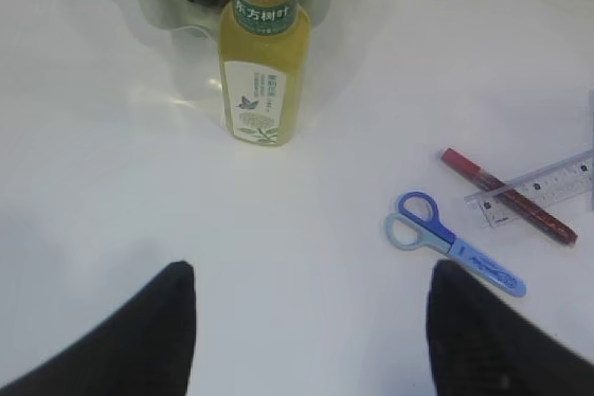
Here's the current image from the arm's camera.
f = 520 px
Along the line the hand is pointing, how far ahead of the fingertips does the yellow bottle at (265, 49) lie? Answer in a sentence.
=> Depth-wise, along the approach, the yellow bottle at (265, 49) lies in front of the fingers by 23.8 cm.
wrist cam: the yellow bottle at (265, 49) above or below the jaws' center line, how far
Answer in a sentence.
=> In the eye-in-hand camera, the up/down gap between the gripper's aim and the yellow bottle at (265, 49) is 1.8 cm up.
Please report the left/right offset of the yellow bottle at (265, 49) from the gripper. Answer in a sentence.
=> Measured left/right from the fingertips, the yellow bottle at (265, 49) sits 2.9 cm to the left.
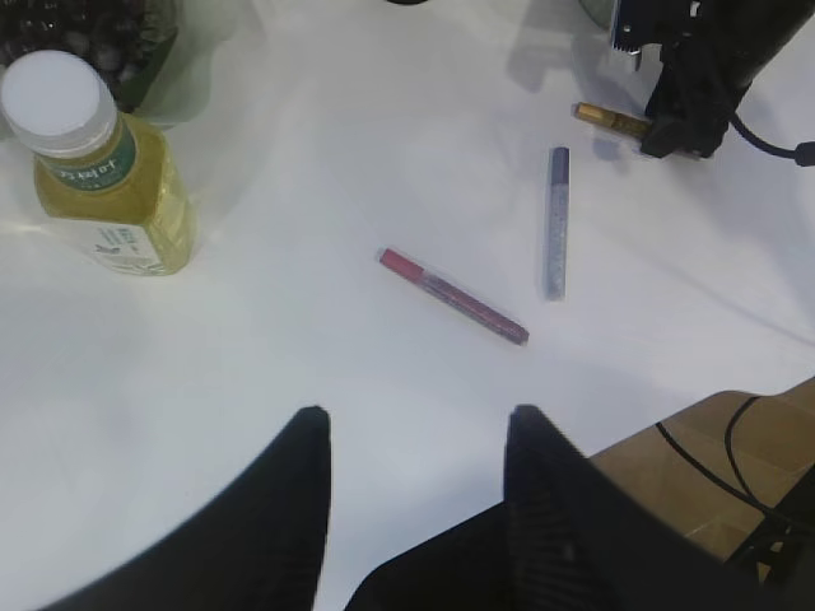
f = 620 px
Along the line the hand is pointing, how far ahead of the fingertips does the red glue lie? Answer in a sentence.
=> Depth-wise, along the approach, the red glue lies in front of the fingers by 34.2 cm.
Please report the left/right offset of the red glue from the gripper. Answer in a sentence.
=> Measured left/right from the fingertips, the red glue sits 2.9 cm to the right.
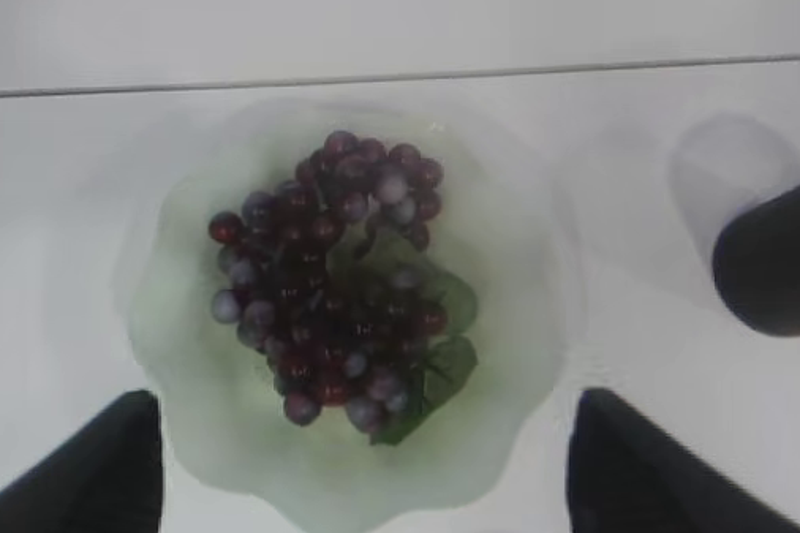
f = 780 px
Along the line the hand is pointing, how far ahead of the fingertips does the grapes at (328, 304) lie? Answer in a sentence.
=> Depth-wise, along the approach, the grapes at (328, 304) lie in front of the fingers by 25.1 cm.
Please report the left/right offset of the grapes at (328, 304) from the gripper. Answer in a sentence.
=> Measured left/right from the fingertips, the grapes at (328, 304) sit 1.6 cm to the left.
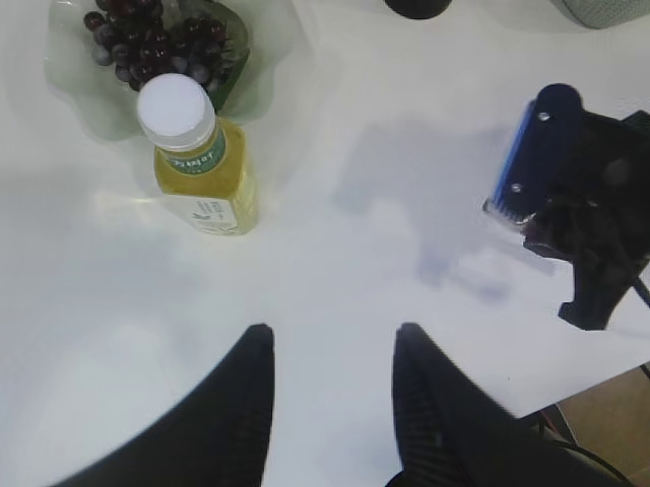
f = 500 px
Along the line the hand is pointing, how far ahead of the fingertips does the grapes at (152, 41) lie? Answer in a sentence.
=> Depth-wise, along the approach, the grapes at (152, 41) lie in front of the fingers by 37.7 cm.
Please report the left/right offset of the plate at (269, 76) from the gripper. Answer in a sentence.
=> Measured left/right from the fingertips, the plate at (269, 76) sits 5.6 cm to the left.
